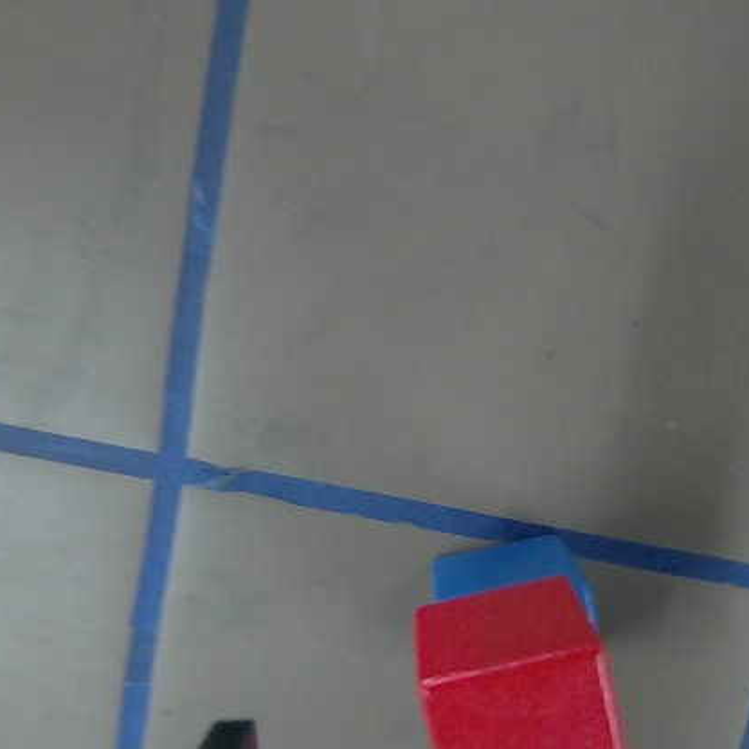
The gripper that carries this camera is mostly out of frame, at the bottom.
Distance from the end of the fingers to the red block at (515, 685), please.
1.7 inches.

